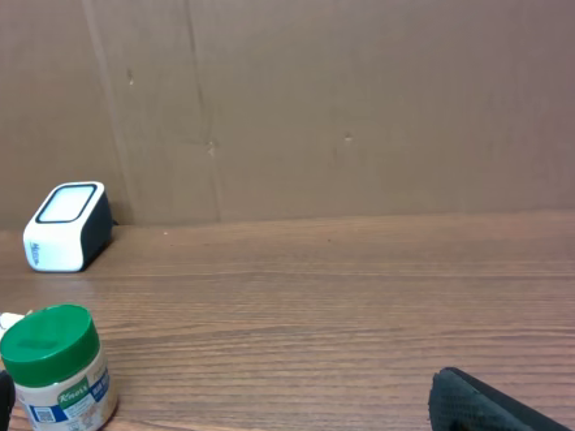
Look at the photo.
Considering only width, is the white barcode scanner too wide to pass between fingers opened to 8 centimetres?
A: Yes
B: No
A
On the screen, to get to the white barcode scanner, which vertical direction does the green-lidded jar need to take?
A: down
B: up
B
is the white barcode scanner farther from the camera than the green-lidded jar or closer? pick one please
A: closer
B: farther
B
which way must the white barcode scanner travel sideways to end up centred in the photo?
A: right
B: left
A
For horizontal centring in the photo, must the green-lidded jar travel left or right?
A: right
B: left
A
